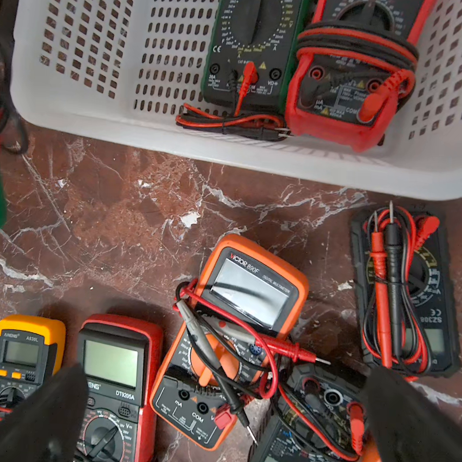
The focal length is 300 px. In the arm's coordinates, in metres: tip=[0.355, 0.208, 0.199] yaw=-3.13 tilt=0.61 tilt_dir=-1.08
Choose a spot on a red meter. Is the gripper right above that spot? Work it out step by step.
Red meter: pixel (360, 57)
Where the gripper would land: (282, 292)
Offset right in the image ≈ 0.056 m
Offset up in the image ≈ 0.150 m
Image right, in the arm's axes = (cos(yaw), sin(yaw)) = (cos(-3.13), sin(-3.13)) = (-1.000, -0.012)
Image up, in the arm's axes = (-sin(yaw), cos(yaw)) = (0.012, -1.000)
Move = offset right * image right + offset up * image up = 0.056 * (-1.000, -0.012) + 0.150 * (0.012, -1.000) = (-0.054, -0.151) m
New position = tip + move = (0.355, 0.208) + (-0.054, -0.151) = (0.301, 0.057) m
Distance to move = sqrt((-0.054)^2 + (-0.151)^2) = 0.160 m
Lined up (within 0.02 m)? 0.160 >= 0.02, so no
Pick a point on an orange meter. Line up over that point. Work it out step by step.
Orange meter: pixel (250, 291)
Where the gripper would land: (282, 292)
Offset right in the image ≈ -0.024 m
Offset up in the image ≈ -0.001 m
Image right, in the arm's axes = (cos(yaw), sin(yaw)) = (cos(-3.13), sin(-3.13)) = (-1.000, -0.012)
Image up, in the arm's axes = (-sin(yaw), cos(yaw)) = (0.012, -1.000)
Move = offset right * image right + offset up * image up = -0.024 * (-1.000, -0.012) + (-0.001) * (0.012, -1.000) = (0.024, 0.001) m
New position = tip + move = (0.355, 0.208) + (0.024, 0.001) = (0.379, 0.209) m
Distance to move = sqrt(0.024^2 + 0.001^2) = 0.024 m
Lined up to begin with (within 0.02 m)? 0.024 >= 0.02, so no
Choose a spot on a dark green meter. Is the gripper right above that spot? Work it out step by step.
Dark green meter: pixel (250, 26)
Where the gripper would land: (282, 292)
Offset right in the image ≈ -0.025 m
Offset up in the image ≈ 0.207 m
Image right, in the arm's axes = (cos(yaw), sin(yaw)) = (cos(-3.13), sin(-3.13)) = (-1.000, -0.012)
Image up, in the arm's axes = (-sin(yaw), cos(yaw)) = (0.012, -1.000)
Move = offset right * image right + offset up * image up = -0.025 * (-1.000, -0.012) + 0.207 * (0.012, -1.000) = (0.027, -0.207) m
New position = tip + move = (0.355, 0.208) + (0.027, -0.207) = (0.382, 0.001) m
Distance to move = sqrt(0.027^2 + (-0.207)^2) = 0.209 m
Lined up (within 0.02 m)? 0.209 >= 0.02, so no
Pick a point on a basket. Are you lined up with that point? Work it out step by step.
Basket: pixel (406, 177)
Where the gripper would land: (282, 292)
Offset right in the image ≈ 0.073 m
Offset up in the image ≈ 0.070 m
Image right, in the arm's axes = (cos(yaw), sin(yaw)) = (cos(-3.13), sin(-3.13)) = (-1.000, -0.012)
Image up, in the arm's axes = (-sin(yaw), cos(yaw)) = (0.012, -1.000)
Move = offset right * image right + offset up * image up = 0.073 * (-1.000, -0.012) + 0.070 * (0.012, -1.000) = (-0.072, -0.071) m
New position = tip + move = (0.355, 0.208) + (-0.072, -0.071) = (0.283, 0.137) m
Distance to move = sqrt((-0.072)^2 + (-0.071)^2) = 0.101 m
Lined up (within 0.02 m)? 0.101 >= 0.02, so no
